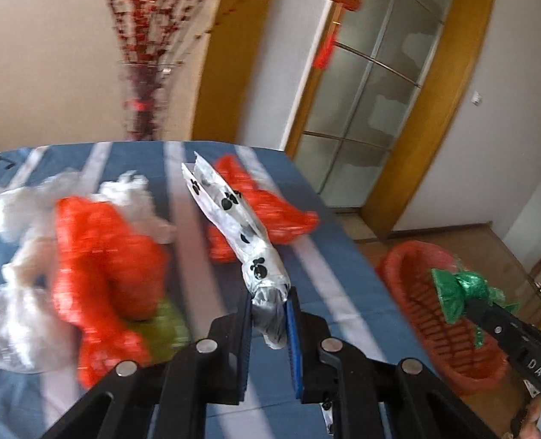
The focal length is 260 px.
Depth-wise, which is further back, the green bag at (459, 290) or the red basket at (433, 329)?
The red basket.
depth of the blue striped cloth at (336, 260)
Report lengths in meters.
Approx. 0.309 m.
Depth reading at the glazed door at (378, 80) (meters)?
Approx. 1.244 m.
Along the viewing direction, how far away is pixel (223, 247) (meters)?
Approx. 0.228 m.
Could you estimate how far pixel (408, 37) is from the camera (meters)?
Approx. 1.084 m.
In this picture, how far from the camera is pixel (388, 88) (meters)?
Approx. 1.300 m.
Range to pixel (238, 19) (meters)?
Approx. 0.608 m.
